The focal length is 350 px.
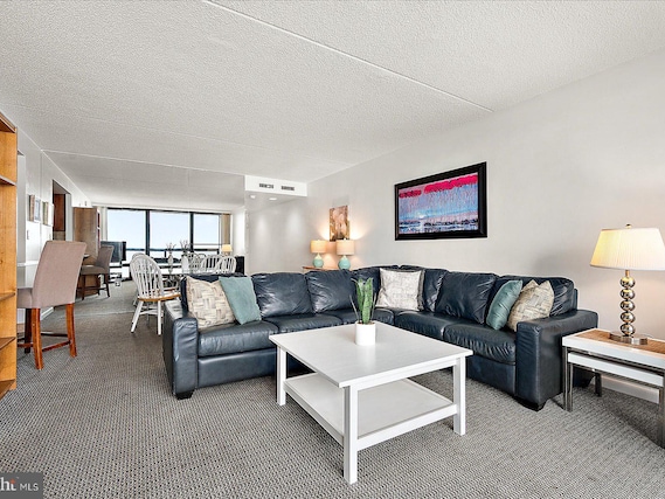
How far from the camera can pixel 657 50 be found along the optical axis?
96.5 inches

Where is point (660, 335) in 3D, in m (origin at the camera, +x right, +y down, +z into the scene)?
(2.33, 0.61, 2.43)

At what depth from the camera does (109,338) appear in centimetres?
401

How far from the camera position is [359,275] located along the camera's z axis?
13.1 feet

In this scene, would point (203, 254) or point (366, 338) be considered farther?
point (203, 254)

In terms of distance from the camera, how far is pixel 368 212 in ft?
17.7

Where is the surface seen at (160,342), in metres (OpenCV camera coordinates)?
(-1.90, 1.04, 3.87)

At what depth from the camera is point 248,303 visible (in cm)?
297

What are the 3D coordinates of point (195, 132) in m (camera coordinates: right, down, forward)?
(-1.62, -1.39, 4.14)

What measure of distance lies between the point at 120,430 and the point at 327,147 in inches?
154

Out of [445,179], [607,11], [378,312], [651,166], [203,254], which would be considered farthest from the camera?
[203,254]

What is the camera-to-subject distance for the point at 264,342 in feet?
8.96

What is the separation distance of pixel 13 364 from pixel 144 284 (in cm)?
183

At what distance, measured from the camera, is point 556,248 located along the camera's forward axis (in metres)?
3.05

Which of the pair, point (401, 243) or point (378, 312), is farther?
point (401, 243)

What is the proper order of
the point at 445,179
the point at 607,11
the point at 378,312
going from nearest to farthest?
the point at 607,11 → the point at 378,312 → the point at 445,179

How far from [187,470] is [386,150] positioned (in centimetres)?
434

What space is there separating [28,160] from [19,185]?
0.39 m

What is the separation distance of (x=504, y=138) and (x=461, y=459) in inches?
118

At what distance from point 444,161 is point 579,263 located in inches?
73.3

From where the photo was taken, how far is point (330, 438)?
6.26 ft

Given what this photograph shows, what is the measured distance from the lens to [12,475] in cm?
159
